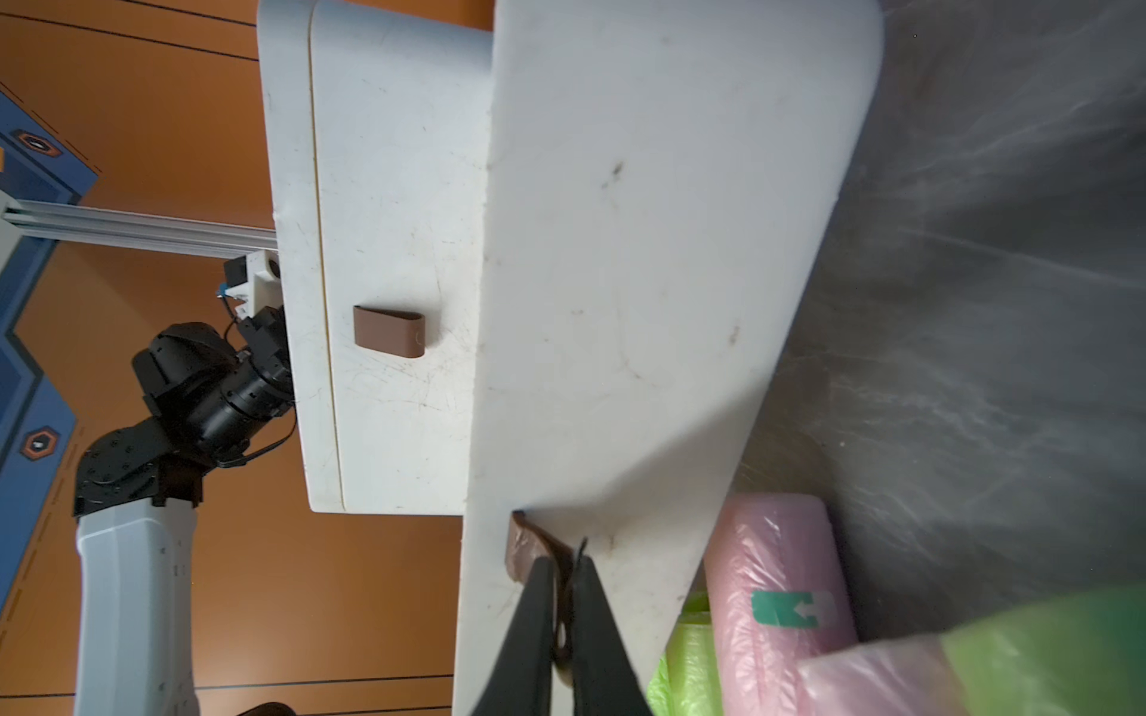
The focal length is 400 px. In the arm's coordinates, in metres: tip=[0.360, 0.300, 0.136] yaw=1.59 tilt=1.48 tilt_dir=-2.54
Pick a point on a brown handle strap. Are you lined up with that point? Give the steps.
Brown handle strap: at (520, 546)
Where the gripper would land if lowered vertically: (993, 587)
Error right in the picture: about -0.006 m
Error up in the picture: about 0.007 m
Picture right, in the arm's axes = (cos(yaw), sin(yaw)) = (cos(1.59), sin(1.59)) = (-0.019, 1.000)
Picture up, in the arm's axes = (-sin(yaw), cos(yaw)) = (-1.000, -0.019)
Move = error right * picture right + error up * picture up = -0.006 * (-0.019, 1.000) + 0.007 * (-1.000, -0.019) = (-0.007, -0.006) m
Goal = tip + move = (0.360, 0.300) + (-0.007, -0.006) = (0.353, 0.294) m
Length of the move = sqrt((-0.007)^2 + (-0.006)^2) = 0.009 m
Lined up (within 0.02 m)? 0.009 < 0.02, so yes
